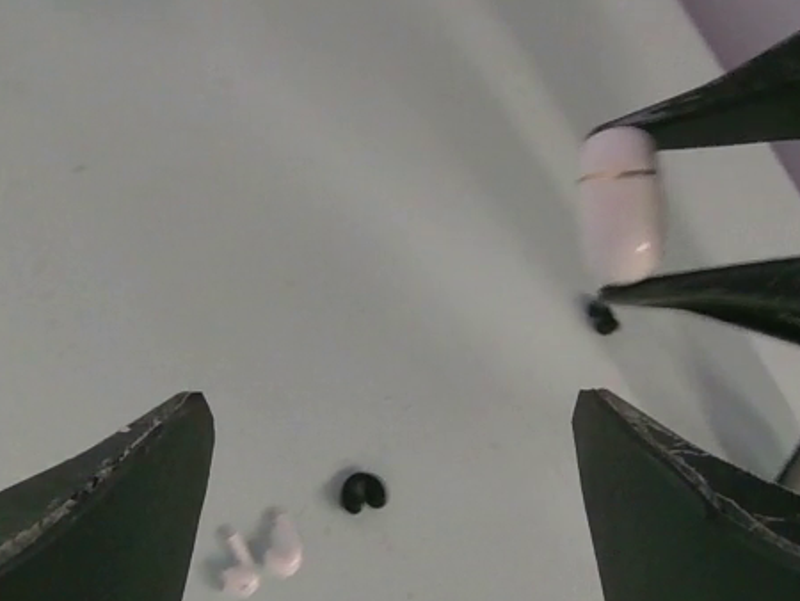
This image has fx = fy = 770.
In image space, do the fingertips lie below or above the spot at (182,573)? The fingertips appear above the spot at (182,573) in the picture.
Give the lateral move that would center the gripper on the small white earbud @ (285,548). That's 2.3 inches to the left.
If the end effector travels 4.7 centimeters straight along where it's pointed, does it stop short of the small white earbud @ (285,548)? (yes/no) Yes.
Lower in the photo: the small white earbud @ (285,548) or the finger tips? The small white earbud @ (285,548) is lower in the photo.
